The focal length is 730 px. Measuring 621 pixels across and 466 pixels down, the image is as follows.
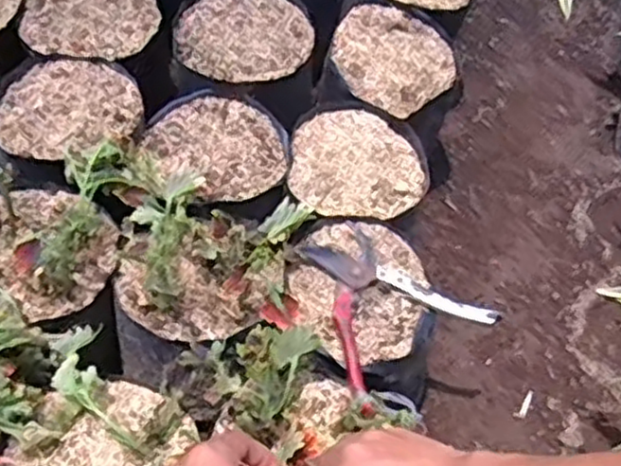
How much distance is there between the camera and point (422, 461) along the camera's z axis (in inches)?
17.76

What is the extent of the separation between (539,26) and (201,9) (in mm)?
567

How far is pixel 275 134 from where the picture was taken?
2.675 feet

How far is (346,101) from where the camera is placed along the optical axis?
0.830 m

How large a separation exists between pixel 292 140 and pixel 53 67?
0.912 ft

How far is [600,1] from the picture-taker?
3.984 feet

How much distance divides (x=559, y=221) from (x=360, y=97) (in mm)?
326

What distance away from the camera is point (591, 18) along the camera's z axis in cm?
120.1

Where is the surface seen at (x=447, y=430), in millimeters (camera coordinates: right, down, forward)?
(147, 211, 765)

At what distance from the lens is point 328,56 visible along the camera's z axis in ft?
2.855

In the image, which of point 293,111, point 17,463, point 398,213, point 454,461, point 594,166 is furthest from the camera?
point 594,166

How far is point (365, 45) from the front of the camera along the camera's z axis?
870mm

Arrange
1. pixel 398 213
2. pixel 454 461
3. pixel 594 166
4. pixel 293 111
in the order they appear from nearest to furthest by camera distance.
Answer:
pixel 454 461
pixel 398 213
pixel 293 111
pixel 594 166

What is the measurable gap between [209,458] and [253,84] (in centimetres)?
49.5

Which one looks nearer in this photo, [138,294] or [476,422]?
[138,294]

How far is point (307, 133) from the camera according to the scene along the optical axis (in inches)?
31.36

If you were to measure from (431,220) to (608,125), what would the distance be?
0.316 m

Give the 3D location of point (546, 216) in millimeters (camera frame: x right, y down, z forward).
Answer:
(309, -21, 955)

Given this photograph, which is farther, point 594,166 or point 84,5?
point 594,166

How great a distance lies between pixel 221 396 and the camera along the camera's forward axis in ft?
1.721

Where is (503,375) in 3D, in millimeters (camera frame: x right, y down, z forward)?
(218, 161, 812)

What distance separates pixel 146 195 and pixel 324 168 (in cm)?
18.7

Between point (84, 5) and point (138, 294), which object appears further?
point (84, 5)
